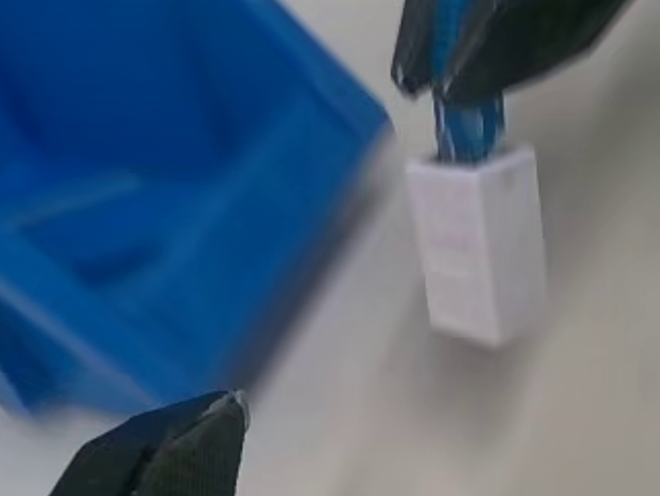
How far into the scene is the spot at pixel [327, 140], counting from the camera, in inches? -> Roughly 9.5 inches
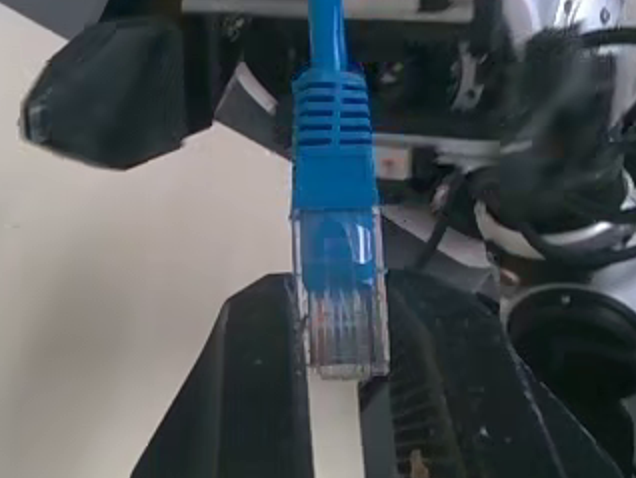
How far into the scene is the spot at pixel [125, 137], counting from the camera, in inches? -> Roughly 5.9 inches
